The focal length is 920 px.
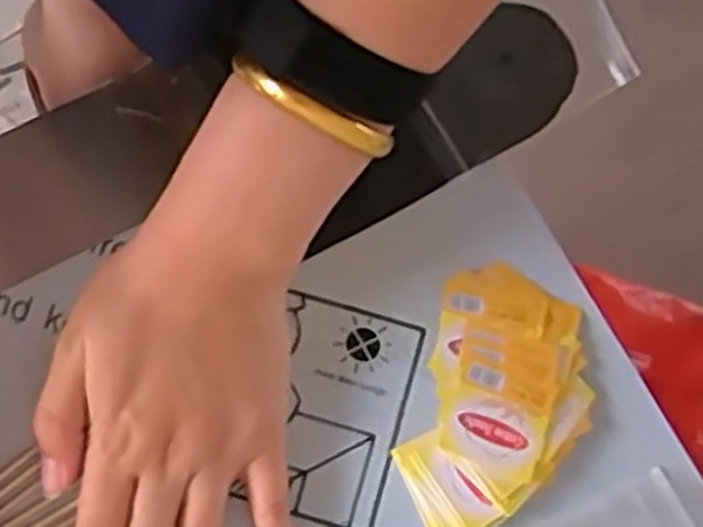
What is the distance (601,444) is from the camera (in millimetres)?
396

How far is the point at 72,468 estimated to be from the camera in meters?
0.334

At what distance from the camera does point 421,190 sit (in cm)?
41.1

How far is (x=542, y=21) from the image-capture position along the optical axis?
43.6 centimetres

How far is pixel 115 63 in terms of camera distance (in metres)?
0.455

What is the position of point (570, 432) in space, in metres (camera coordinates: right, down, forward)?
(0.085, 0.069, 0.385)

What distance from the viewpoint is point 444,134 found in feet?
1.349

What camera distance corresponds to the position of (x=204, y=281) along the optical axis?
1.113ft

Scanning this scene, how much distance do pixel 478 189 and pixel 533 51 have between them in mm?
68

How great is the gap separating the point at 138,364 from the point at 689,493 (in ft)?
0.761

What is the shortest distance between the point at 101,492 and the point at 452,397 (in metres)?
0.144

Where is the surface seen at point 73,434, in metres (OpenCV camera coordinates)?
(-0.106, 0.065, 0.332)

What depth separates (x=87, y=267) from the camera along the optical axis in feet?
1.231

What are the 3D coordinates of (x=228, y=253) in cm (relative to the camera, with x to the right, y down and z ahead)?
(-4.7, -0.3, 34.2)

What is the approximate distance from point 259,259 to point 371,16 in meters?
0.094

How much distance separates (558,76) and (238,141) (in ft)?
0.517

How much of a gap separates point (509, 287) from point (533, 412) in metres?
0.055

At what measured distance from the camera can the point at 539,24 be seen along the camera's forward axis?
1.429 ft
